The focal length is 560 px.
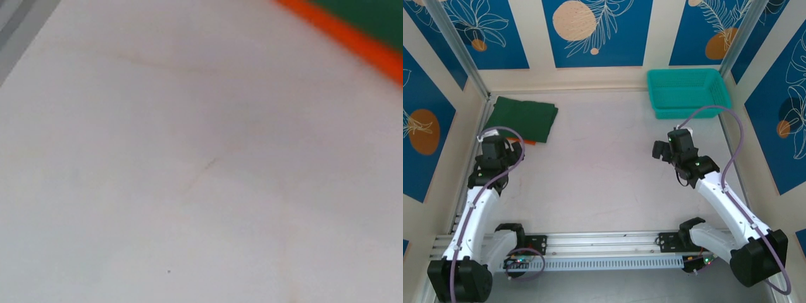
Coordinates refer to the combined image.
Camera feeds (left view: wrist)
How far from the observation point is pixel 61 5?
12.97 inches

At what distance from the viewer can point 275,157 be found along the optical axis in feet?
0.946

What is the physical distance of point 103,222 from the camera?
285 mm

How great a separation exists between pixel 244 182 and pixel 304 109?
52 millimetres

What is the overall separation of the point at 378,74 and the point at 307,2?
56 mm

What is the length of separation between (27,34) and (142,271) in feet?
0.499

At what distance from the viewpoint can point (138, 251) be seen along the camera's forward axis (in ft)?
0.916

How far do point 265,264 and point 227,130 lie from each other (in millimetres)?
71

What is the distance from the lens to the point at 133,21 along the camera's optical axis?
1.053 feet

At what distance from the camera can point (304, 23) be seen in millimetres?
312

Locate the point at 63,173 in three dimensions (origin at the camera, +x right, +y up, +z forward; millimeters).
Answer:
(-70, -11, 295)

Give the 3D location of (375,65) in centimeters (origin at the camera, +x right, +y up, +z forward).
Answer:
(9.4, 4.6, 29.2)

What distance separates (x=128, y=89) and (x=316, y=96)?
0.103 metres

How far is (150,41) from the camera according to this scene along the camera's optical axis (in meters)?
0.316

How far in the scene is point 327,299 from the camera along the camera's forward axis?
26.5cm

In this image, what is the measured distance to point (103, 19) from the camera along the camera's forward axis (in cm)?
32.3

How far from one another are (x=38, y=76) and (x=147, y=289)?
131 millimetres

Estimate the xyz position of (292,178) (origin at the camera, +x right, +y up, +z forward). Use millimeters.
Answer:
(47, -13, 284)
